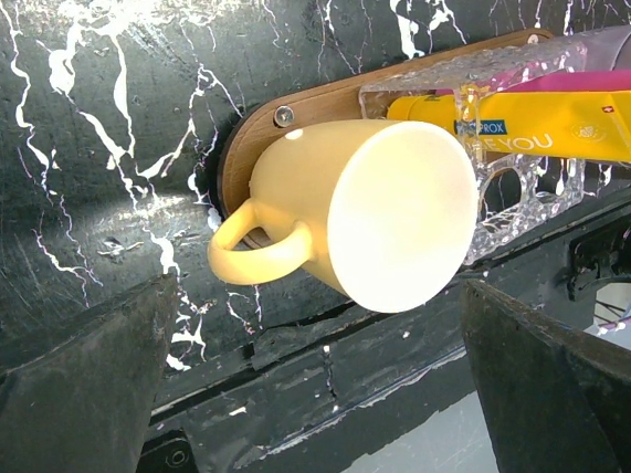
Between the point at (180, 181) and the point at (315, 356), which is at greater depth? Answer in a sentence.

It would be the point at (315, 356).

How far from the camera would you say the point at (593, 379) is? Answer in a sentence.

The depth is 77 millimeters.

Judging from the image, how far is the point at (87, 102) from the point at (468, 19)? Tell me briefly.

273 millimeters or so.

Check whether the distance from the camera to the point at (87, 102) exceeds 400 millimeters.

No

does the point at (388, 65) sit further than 160 millimeters away from the lens

Yes

I need to know which is nearer the camera, the point at (605, 35) or the point at (468, 19). Tell me briefly.

The point at (605, 35), by the look of it.

